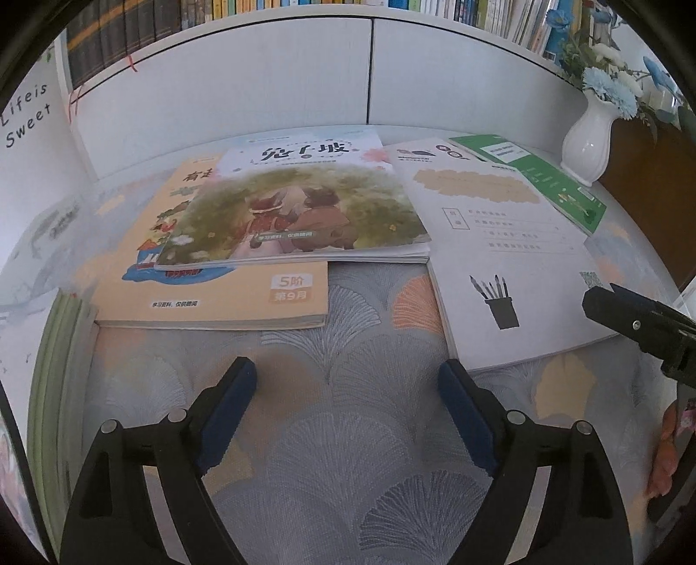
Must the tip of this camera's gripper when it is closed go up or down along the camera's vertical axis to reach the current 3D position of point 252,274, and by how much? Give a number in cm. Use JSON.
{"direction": "up", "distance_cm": 4.3}

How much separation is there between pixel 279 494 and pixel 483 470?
0.086 metres

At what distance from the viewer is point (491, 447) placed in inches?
2.37

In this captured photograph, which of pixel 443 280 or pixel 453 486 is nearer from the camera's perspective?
pixel 453 486

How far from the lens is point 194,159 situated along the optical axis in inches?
9.92

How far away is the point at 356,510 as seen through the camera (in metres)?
0.078

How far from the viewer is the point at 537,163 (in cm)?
28.6

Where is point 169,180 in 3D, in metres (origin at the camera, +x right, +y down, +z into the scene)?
(-0.188, -0.117, 0.223)

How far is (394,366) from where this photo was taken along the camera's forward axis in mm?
116

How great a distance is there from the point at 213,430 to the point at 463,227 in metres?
0.181

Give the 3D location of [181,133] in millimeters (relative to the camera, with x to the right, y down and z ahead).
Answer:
(-246, -235, 294)

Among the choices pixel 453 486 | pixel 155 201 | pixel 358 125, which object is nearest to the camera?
pixel 453 486

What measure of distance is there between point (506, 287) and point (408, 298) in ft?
0.205

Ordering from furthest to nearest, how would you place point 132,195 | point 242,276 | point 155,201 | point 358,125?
point 358,125 → point 132,195 → point 155,201 → point 242,276

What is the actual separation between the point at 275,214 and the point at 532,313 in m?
0.172

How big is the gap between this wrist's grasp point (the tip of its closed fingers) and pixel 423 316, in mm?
45

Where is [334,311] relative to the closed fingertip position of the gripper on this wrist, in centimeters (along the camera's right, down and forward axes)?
(-0.5, -2.4, 0.3)

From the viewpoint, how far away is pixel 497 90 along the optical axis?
0.941 feet

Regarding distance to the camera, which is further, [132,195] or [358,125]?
[358,125]

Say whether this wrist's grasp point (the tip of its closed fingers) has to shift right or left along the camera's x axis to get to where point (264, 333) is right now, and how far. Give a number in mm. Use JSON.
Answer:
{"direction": "left", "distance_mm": 39}

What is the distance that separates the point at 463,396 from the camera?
8.4 cm

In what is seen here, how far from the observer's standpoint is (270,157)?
230 millimetres

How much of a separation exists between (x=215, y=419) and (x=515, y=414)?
98 mm

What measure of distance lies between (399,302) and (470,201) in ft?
0.400

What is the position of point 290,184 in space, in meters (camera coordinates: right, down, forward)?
(-0.042, -0.082, 0.192)

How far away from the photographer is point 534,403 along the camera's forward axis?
0.327 ft
